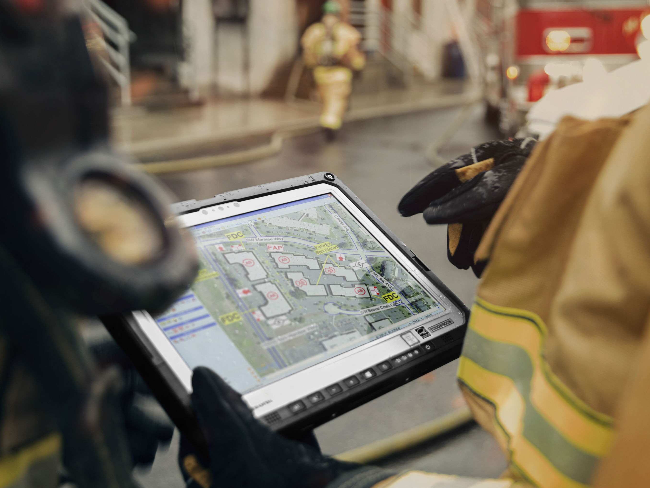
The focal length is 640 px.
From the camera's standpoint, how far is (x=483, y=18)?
19.0 m

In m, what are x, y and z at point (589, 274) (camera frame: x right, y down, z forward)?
(0.27, 0.03, 0.64)

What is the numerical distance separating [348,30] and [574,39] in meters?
3.87

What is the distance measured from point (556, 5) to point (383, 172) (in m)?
1.93

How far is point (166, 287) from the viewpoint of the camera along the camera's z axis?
51 cm

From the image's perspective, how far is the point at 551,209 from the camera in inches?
30.6

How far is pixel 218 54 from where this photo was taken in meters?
11.3

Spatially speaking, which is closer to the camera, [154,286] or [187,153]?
[154,286]

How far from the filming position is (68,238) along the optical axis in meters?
0.47

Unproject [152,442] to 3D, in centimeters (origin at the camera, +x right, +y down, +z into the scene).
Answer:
(-24, 27, 89)

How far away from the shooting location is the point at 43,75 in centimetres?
46

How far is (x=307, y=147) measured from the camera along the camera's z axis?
6.97 meters

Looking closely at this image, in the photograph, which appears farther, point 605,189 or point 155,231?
point 605,189

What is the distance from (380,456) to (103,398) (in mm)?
1541

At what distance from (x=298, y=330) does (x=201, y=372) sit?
0.19 m

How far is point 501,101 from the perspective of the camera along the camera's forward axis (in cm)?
652

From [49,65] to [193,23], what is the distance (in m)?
10.9

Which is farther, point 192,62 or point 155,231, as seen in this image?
point 192,62

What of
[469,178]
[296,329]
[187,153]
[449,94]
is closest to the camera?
[296,329]

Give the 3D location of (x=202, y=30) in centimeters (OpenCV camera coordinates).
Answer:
(-206, -359, 1079)

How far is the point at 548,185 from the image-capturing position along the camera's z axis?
77 centimetres

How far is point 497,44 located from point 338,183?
6352 mm

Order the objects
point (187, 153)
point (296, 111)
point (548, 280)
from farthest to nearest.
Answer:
point (296, 111) > point (187, 153) > point (548, 280)
